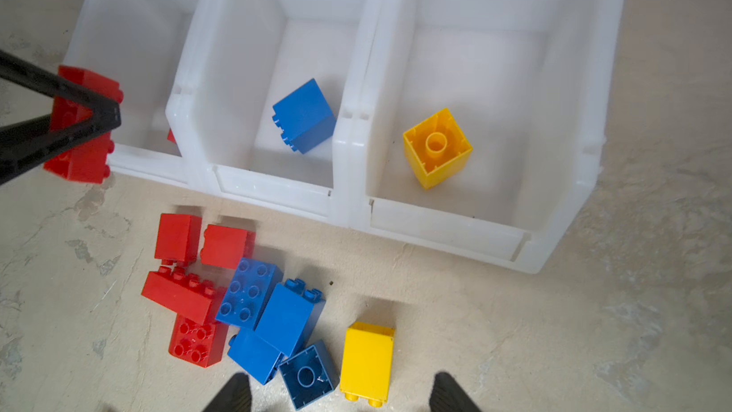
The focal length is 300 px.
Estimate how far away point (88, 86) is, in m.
0.185
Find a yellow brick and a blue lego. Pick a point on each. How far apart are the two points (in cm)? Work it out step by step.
Yellow brick: pixel (368, 350), depth: about 19.8 cm
Blue lego: pixel (303, 117), depth: about 22.9 cm
Difference in the image plane: about 16.0 cm
Depth difference = 22.9 - 19.8 = 3.1 cm
Distance = sqrt(difference in the image plane^2 + depth difference^2) = sqrt(16.0^2 + 3.1^2) = 16.3 cm
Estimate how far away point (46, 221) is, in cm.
32.4
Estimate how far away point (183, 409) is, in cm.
25.6
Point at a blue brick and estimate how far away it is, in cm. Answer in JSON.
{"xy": [308, 372], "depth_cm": 22.1}
